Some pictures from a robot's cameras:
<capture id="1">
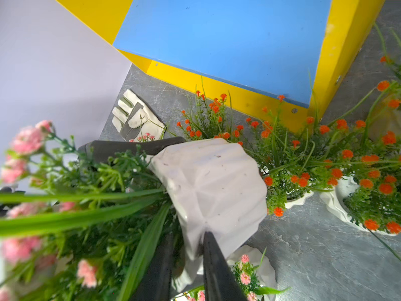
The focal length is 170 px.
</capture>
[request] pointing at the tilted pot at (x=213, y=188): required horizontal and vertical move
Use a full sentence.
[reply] Aligning the claw with the tilted pot at (x=213, y=188) in the gripper's own frame takes 1.5 centimetres right and 2.3 centimetres up.
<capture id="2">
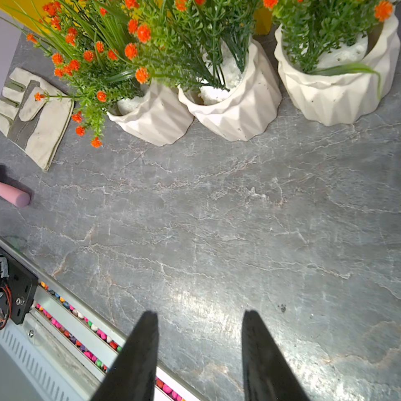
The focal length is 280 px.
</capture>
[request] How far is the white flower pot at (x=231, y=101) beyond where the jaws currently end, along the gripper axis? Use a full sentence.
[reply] The fingertips would draw even with the white flower pot at (x=231, y=101) after a forward move of 17.6 centimetres.
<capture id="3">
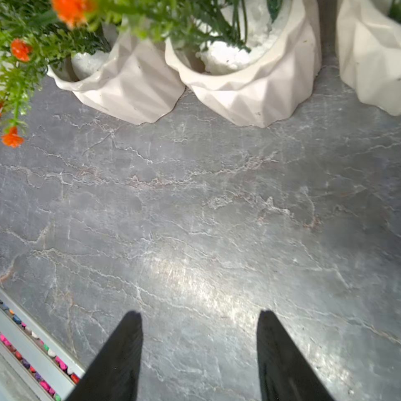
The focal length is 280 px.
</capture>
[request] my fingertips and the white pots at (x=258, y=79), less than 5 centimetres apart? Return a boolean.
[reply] false
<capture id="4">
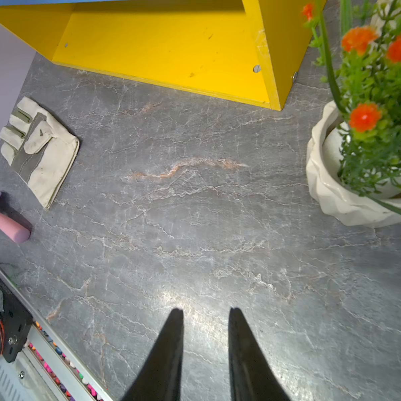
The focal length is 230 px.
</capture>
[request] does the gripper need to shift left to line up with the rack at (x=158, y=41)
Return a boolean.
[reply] true
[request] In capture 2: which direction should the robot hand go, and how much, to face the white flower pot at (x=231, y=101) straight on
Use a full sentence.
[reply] Getting the TCP in line with the white flower pot at (x=231, y=101) takes 2.8 centimetres right and 3.1 centimetres up.
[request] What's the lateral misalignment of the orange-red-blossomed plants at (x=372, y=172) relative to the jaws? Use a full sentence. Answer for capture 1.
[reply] The sideways correction needed to align the end effector with the orange-red-blossomed plants at (x=372, y=172) is 16.7 centimetres right.
